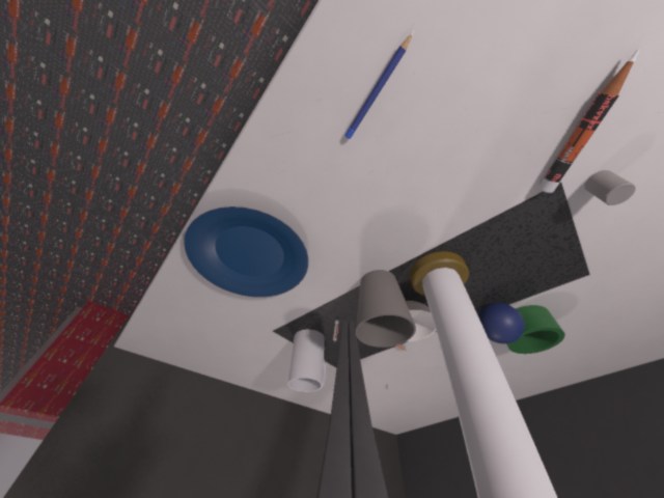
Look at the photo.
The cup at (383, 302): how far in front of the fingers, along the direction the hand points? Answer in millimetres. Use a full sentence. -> The forward offset of the cup at (383, 302) from the gripper's fingertips along the tool axis is 169 mm.
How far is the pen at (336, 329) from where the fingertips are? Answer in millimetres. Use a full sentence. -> The pen at (336, 329) is located 449 mm from the end effector's fingertips.
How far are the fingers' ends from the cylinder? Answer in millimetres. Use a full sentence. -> Distance from the claw tips to the cylinder is estimated at 383 mm.
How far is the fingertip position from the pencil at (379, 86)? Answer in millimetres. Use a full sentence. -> The gap between the jaw tips and the pencil at (379, 86) is about 249 mm.
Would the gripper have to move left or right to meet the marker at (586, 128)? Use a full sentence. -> For alignment with the marker at (586, 128), the direction of travel is right.
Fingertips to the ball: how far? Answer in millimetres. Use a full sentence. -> The straight-line distance between the gripper tips and the ball is 437 mm.
